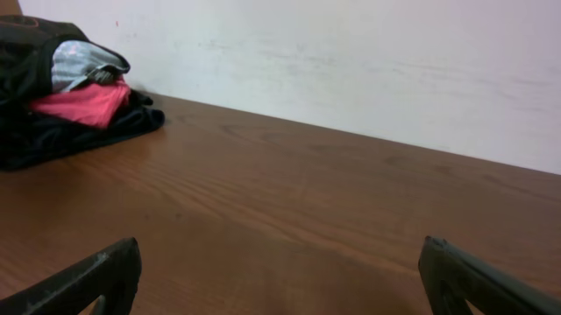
Query: Pixel (348,192) and pixel (124,71): which is further from the camera?
Result: Pixel (124,71)
Query: Need to know the nearer one: pixel (213,272) or pixel (415,20).
Result: Pixel (213,272)
Query: Does pixel (31,243) or pixel (60,47) sit farther from the camera?
Result: Pixel (60,47)
